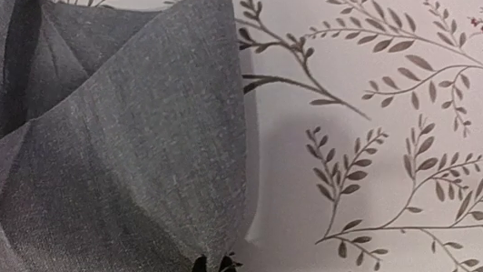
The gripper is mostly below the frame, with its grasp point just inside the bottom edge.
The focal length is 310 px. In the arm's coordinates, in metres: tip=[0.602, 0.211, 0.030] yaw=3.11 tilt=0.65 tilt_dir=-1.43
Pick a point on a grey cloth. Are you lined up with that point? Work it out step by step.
Grey cloth: at (83, 129)
Going straight down, the gripper lands at: (221, 252)
Error right in the image ≈ -0.056 m
Error up in the image ≈ 0.050 m
Image right, in the arm's axes = (cos(yaw), sin(yaw)) = (cos(3.11), sin(3.11)) = (-1.000, 0.032)
Image up, in the arm's axes = (-sin(yaw), cos(yaw)) = (-0.032, -1.000)
Move = error right * image right + error up * image up = -0.056 * (-1.000, 0.032) + 0.050 * (-0.032, -1.000) = (0.054, -0.052) m
Target = tip + move = (0.602, 0.211) + (0.054, -0.052) = (0.656, 0.159) m
Length of the move = sqrt(0.054^2 + (-0.052)^2) = 0.075 m
Lined up (within 0.02 m)? 0.075 >= 0.02, so no
